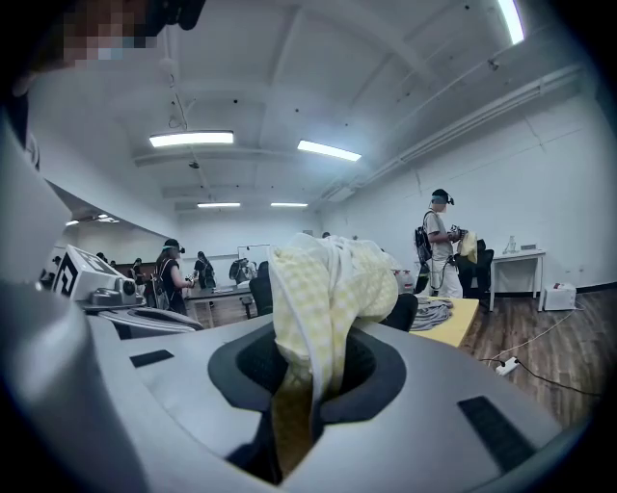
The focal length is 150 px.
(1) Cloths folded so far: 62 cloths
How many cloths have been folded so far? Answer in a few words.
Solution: 62 cloths
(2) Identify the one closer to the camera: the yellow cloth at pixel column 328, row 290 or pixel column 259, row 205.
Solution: the yellow cloth at pixel column 328, row 290
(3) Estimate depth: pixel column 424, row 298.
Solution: 2.6 ft
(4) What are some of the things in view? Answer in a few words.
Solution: Checked cloth, people, tables, ceiling lights, power strip
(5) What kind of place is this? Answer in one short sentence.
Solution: It is a large indoor room with white walls and a wood-look floor.
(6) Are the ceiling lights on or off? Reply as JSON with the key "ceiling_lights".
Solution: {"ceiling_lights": "on"}
